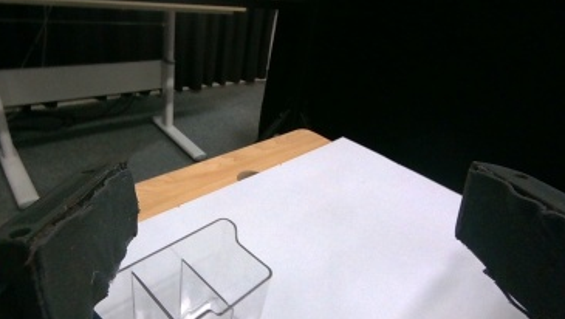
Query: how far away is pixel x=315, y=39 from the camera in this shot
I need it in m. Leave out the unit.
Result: 1.46
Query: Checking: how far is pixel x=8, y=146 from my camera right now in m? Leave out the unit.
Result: 1.33
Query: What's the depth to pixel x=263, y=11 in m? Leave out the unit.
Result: 2.53
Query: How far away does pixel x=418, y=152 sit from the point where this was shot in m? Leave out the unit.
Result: 1.32
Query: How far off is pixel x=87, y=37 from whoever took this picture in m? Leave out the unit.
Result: 1.65
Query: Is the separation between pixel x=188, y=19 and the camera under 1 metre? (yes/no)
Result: no
